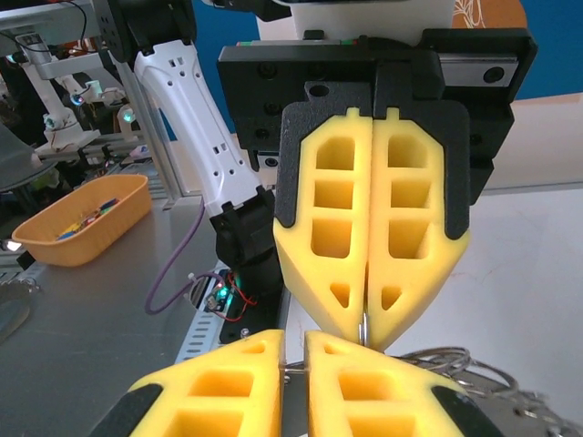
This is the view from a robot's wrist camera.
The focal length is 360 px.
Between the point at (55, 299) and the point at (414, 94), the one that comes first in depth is the point at (414, 94).
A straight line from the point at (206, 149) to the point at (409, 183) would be 33.8 centimeters long.
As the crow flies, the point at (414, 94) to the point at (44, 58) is 87.7 centimeters.
